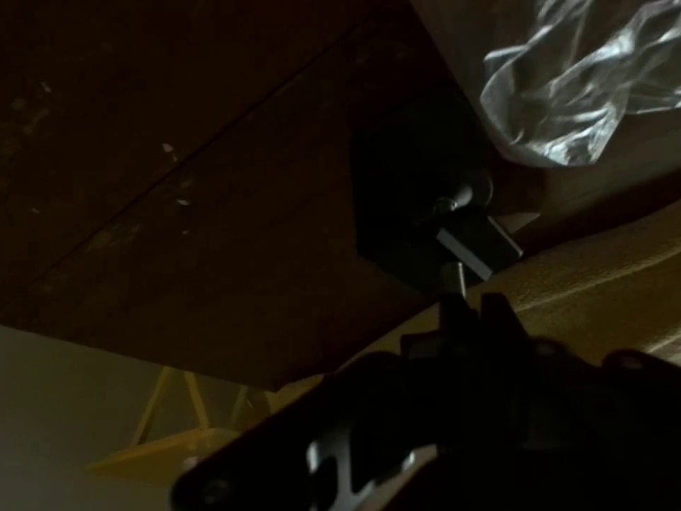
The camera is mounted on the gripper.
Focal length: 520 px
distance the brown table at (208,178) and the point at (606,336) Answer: ~33.4 cm
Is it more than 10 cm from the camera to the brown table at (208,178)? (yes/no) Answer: Yes
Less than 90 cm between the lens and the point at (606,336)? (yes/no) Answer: Yes
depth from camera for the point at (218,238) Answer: ~30.3 cm
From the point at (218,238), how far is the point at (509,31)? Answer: ~19.6 cm
